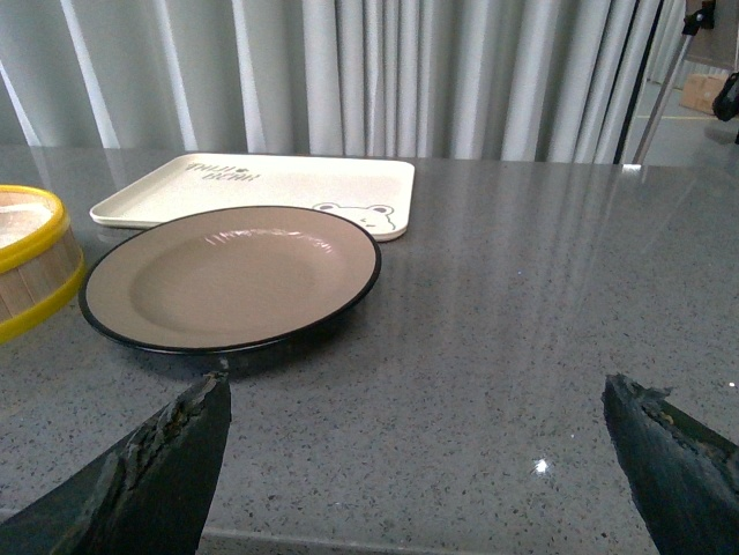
Please report the left/right offset of the plate at (229,280) from the gripper. Answer in a sentence.
The sideways correction needed to align the end effector with the plate at (229,280) is 12.9 cm to the left.

By how much should the gripper move forward to bring its tips level with the plate at (229,280)? Answer in a sentence.
Measured along the approach axis, the fingertips are short of the plate at (229,280) by 26.4 cm.

